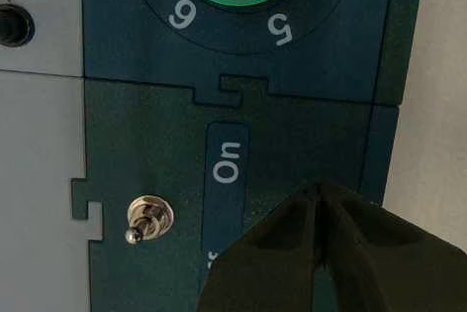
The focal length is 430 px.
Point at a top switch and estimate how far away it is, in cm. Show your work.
Location: (150, 220)
Endpoints: (128, 219), (174, 219)
Apparent span = 174 − 128 = 46 px
Physical span ≈ 1.7 cm
Distance from the camera = focal length × physical span ÷ apparent span = 430 × 1.7 ÷ 46 = 15.9 cm
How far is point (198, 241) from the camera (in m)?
0.165
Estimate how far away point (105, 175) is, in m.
0.155
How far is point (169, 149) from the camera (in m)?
0.154
